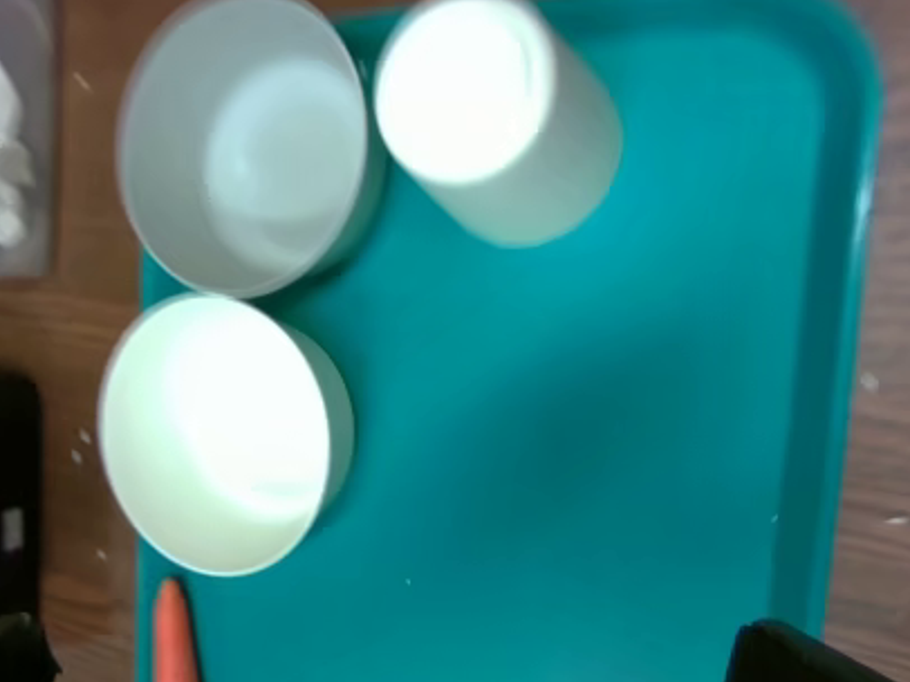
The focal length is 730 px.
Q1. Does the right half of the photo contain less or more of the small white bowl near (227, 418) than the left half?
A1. less

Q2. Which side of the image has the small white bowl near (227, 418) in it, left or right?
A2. left

